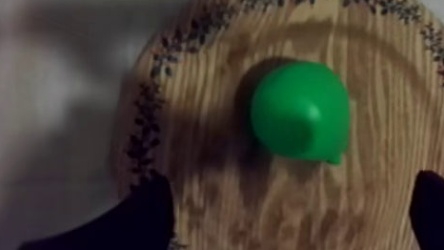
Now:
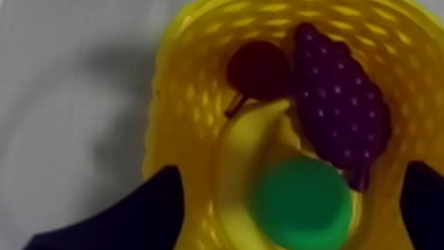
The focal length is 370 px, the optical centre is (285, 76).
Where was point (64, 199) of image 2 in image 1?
out of view
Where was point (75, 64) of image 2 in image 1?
out of view
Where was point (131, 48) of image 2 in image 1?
out of view
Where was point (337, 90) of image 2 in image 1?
out of view
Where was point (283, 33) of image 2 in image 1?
out of view
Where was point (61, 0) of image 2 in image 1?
out of view
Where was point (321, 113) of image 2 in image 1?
out of view
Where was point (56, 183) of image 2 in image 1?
out of view
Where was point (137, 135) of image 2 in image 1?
out of view
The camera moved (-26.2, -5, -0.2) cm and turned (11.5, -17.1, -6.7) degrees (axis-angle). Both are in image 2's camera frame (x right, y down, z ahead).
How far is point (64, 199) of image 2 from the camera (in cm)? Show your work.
Match in image 1: out of view, so can't triangulate
Depth ≈ 33.6 cm
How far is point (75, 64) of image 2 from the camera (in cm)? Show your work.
Match in image 1: out of view, so can't triangulate
Depth ≈ 36.3 cm
